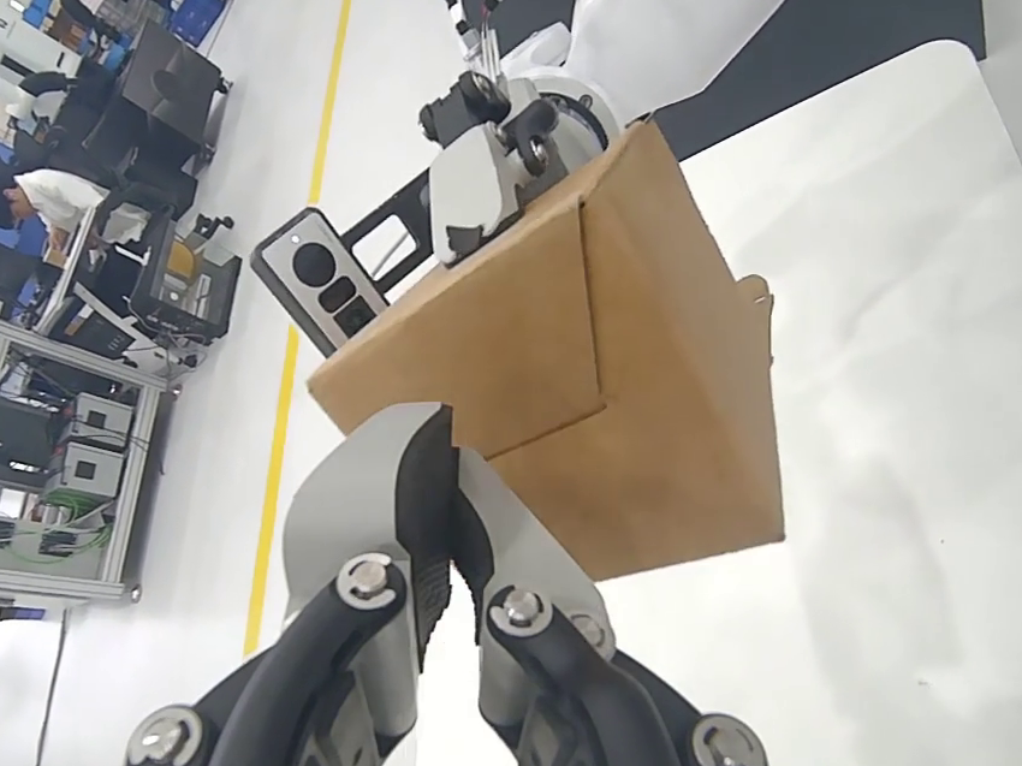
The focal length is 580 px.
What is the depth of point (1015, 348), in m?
0.366
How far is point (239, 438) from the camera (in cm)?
251.3
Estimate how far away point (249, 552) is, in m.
2.226
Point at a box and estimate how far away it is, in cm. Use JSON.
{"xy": [594, 350], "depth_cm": 12.0}
